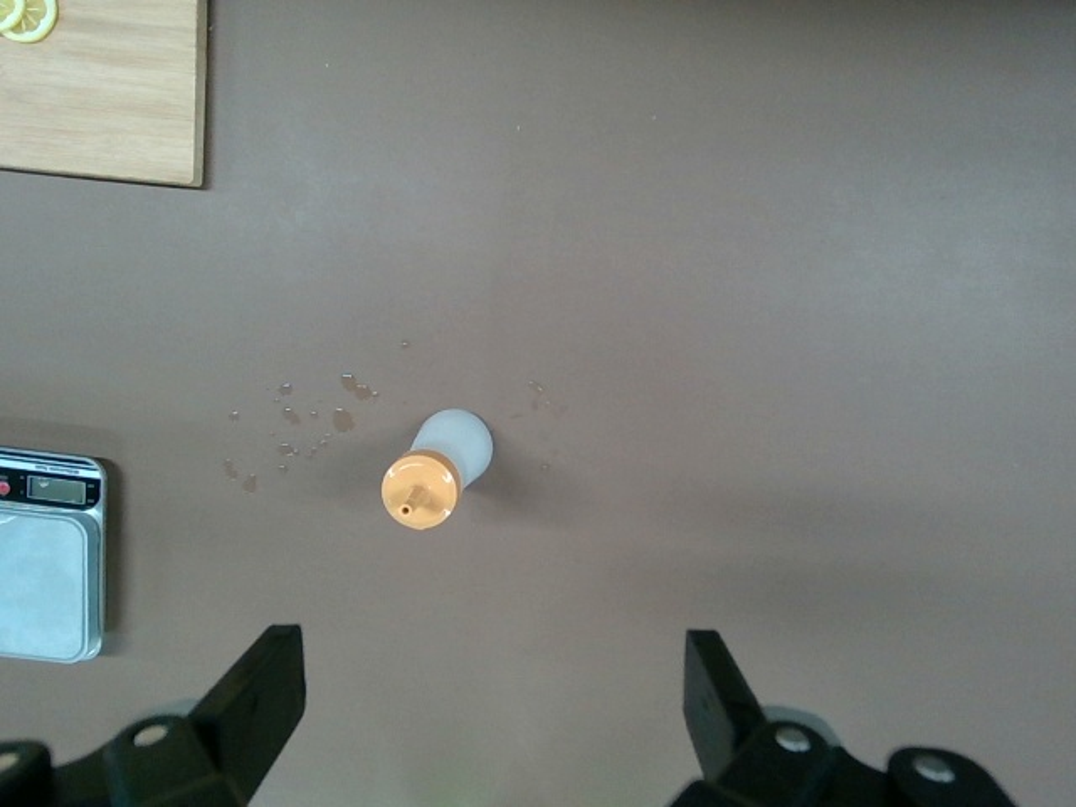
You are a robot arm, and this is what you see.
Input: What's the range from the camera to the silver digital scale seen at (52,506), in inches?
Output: 23.8 inches
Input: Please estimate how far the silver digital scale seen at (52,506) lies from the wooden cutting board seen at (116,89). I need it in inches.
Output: 15.0 inches
